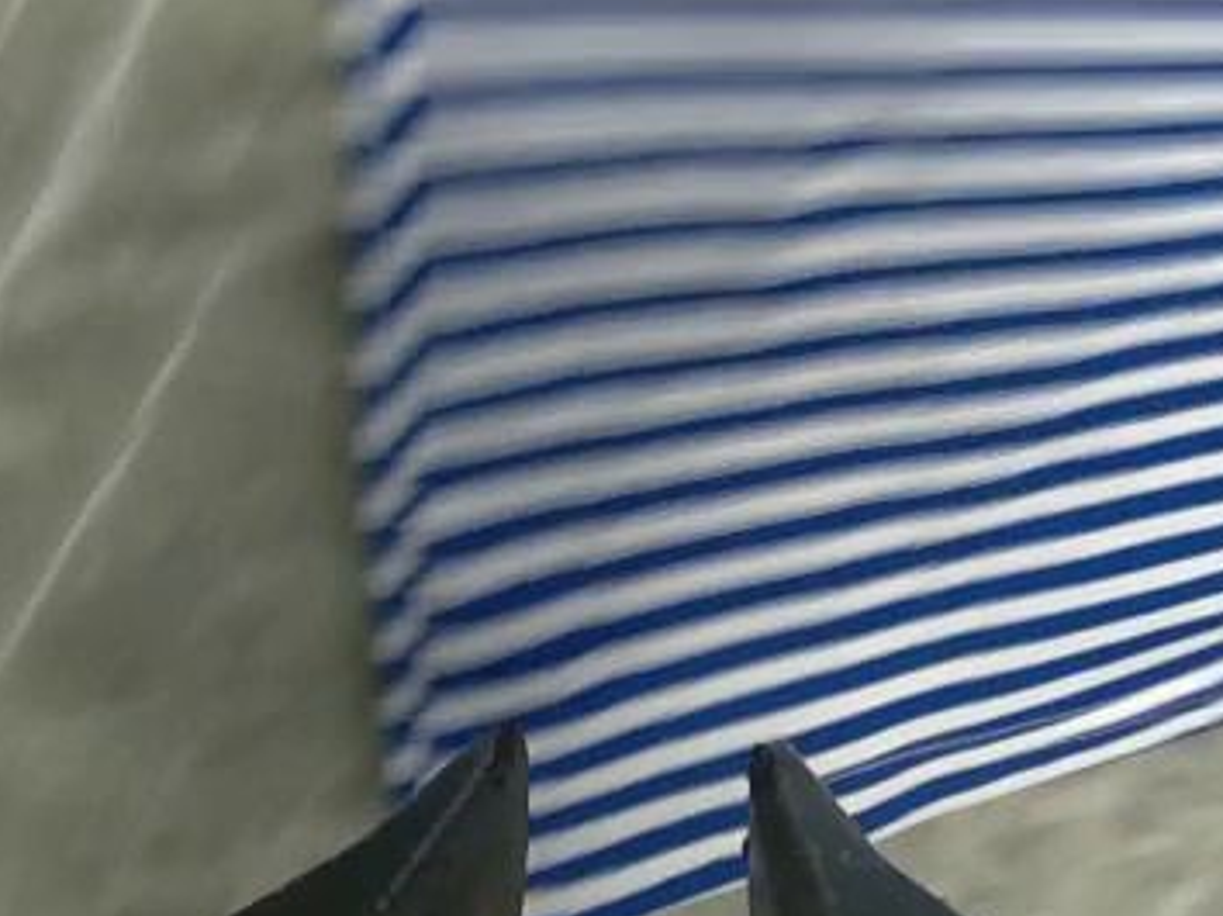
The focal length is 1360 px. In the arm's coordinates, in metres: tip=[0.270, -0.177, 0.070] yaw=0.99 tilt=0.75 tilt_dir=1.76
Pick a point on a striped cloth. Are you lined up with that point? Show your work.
Striped cloth: pixel (1020, 274)
Spot straight below the gripper: (442, 614)
Gap right in the image ≈ 0.102 m
Gap up in the image ≈ 0.040 m
Image right, in the arm's axes = (cos(yaw), sin(yaw)) = (cos(0.99), sin(0.99)) = (0.549, 0.836)
Image up, in the arm's axes = (-sin(yaw), cos(yaw)) = (-0.836, 0.549)
Move = gap right × image right + gap up × image up = 0.102 × (0.549, 0.836) + 0.040 × (-0.836, 0.549) = (0.023, 0.107) m
Target = tip + move = (0.270, -0.177) + (0.023, 0.107) = (0.293, -0.070) m
Length of the move = √(0.023² + 0.107²) = 0.109 m
Lined up (within 0.02 m)? 0.109 ≥ 0.02, so no
